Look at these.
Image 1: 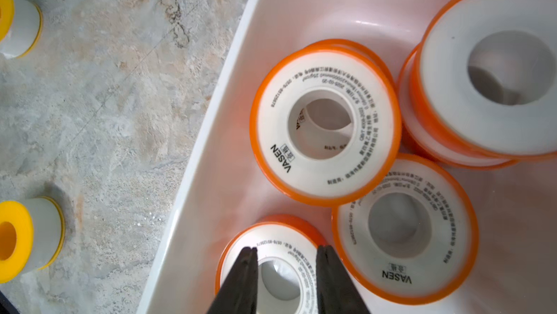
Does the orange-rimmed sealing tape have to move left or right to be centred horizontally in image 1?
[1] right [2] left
[2] left
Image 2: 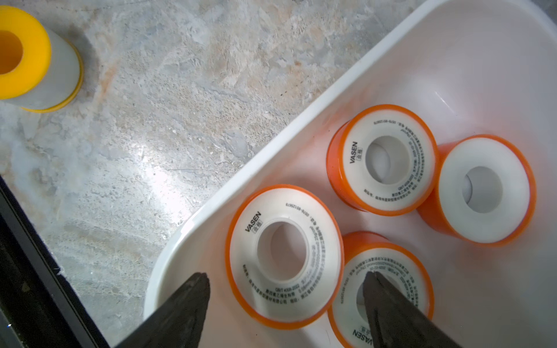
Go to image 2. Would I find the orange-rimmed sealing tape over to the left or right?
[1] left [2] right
[2] right
